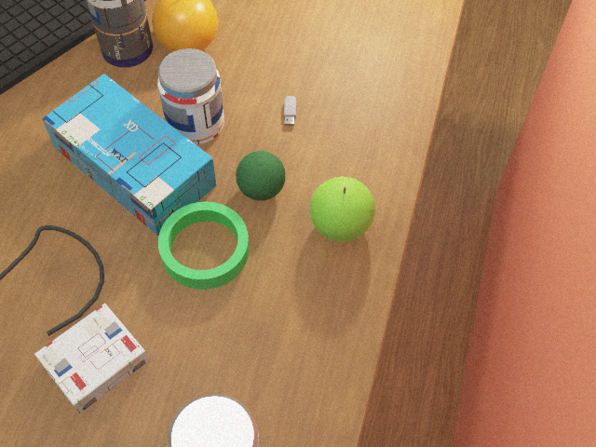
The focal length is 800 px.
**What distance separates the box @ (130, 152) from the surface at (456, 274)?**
887 mm

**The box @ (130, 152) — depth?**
888 mm

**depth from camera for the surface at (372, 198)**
865 mm

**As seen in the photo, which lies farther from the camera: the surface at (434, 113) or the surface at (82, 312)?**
The surface at (434, 113)

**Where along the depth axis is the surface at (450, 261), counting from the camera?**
1611 mm

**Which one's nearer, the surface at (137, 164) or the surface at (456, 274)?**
The surface at (137, 164)

